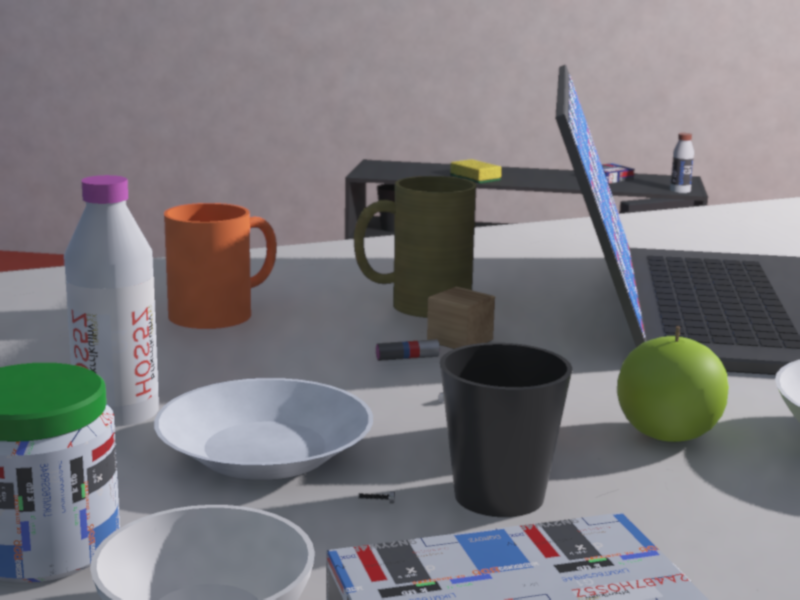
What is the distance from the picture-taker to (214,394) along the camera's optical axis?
0.84m

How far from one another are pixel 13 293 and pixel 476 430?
58.5 cm

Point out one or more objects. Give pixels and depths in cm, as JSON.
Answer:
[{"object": "laptop", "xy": [687, 282], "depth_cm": 115.2}, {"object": "mug", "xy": [212, 264], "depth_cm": 101.8}]

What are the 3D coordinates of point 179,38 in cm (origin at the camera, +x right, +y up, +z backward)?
(-79.5, 94.3, -437.0)

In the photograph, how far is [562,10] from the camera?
13.559ft

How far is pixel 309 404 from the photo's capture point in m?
0.84

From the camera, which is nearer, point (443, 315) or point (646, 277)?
point (443, 315)

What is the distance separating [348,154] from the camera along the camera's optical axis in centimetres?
439.9

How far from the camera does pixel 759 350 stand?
3.201ft

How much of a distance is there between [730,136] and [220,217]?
3391 mm

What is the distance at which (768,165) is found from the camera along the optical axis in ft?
13.71

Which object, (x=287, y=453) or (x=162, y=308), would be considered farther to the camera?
(x=162, y=308)

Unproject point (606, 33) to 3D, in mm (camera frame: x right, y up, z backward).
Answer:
(704, 909, -4133)

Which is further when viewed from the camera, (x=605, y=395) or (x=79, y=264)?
(x=605, y=395)

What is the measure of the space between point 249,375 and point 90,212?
0.636 ft

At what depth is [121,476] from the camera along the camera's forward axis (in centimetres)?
76.2

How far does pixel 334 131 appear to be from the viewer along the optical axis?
14.377 ft

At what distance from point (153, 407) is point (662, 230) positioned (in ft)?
2.43
